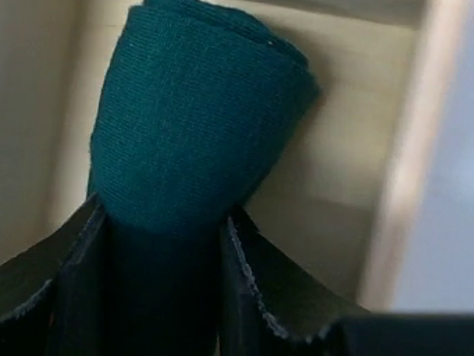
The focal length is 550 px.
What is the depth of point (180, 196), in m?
0.12
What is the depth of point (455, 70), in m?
0.14
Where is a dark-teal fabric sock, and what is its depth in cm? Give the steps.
Position in the image: (207, 95)
Endpoints: (104, 347), (240, 12)
Span in the image = √((240 - 104)² + (347 - 12)²) = 362 px
Actual span ≈ 8.2 cm
Distance from the camera = focal length × actual span / span in the image = 550 × 8.2 / 362 = 12.5 cm
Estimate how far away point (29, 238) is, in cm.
18.3
